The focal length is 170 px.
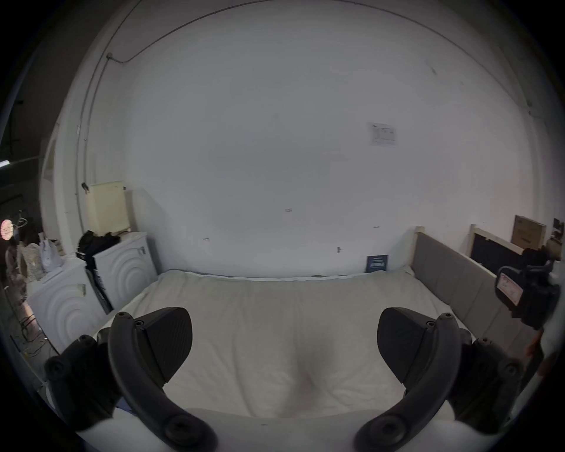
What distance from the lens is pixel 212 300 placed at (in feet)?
2.85

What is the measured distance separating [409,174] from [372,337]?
1055 mm

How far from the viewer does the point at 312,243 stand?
1128 mm

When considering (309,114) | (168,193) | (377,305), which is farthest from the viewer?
(168,193)

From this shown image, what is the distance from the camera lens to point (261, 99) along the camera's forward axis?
0.91 m

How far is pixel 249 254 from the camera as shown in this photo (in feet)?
3.94

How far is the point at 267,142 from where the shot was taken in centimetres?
98.8

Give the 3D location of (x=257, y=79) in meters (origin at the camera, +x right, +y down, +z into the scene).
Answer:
(-0.173, -1.023, 0.861)

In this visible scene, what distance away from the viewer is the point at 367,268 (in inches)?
44.14

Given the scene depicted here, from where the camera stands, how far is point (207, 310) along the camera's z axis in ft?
2.55

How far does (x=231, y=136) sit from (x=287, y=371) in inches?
51.60

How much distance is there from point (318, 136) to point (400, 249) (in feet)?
3.29

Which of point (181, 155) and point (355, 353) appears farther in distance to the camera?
point (181, 155)

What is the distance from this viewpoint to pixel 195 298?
2.855ft

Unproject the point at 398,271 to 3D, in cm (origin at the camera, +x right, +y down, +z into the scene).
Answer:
(84.5, 32.8, 101.1)

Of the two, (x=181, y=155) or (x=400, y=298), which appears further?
(x=181, y=155)

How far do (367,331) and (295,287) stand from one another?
51.3 cm

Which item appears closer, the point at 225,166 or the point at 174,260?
the point at 225,166

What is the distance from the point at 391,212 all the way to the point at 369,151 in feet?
1.47

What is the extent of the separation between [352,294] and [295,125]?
109.3 centimetres

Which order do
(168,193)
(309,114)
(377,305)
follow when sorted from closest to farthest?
(377,305) < (309,114) < (168,193)

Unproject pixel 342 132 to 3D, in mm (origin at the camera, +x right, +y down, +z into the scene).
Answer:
(379, -600, 921)

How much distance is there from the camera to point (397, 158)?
0.91m
